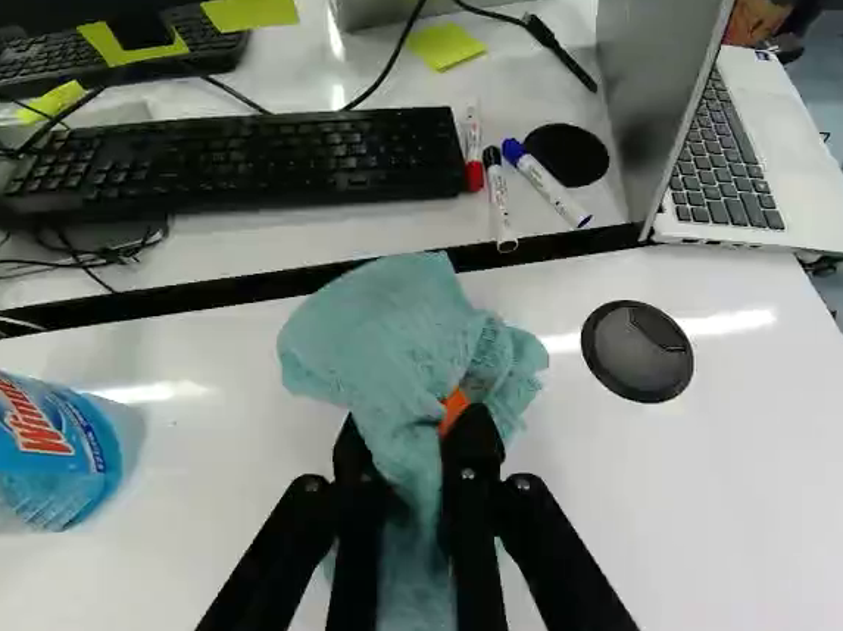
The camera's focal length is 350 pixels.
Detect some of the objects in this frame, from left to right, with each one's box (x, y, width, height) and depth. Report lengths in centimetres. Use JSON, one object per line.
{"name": "yellow sticky note", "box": [16, 81, 71, 43], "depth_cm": 37.9}
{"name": "yellow sticky note", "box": [408, 22, 77, 50], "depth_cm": 43.2}
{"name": "whiteboard marker", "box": [502, 138, 91, 91], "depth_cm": 34.6}
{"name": "black keyboard", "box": [669, 69, 117, 162], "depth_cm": 33.9}

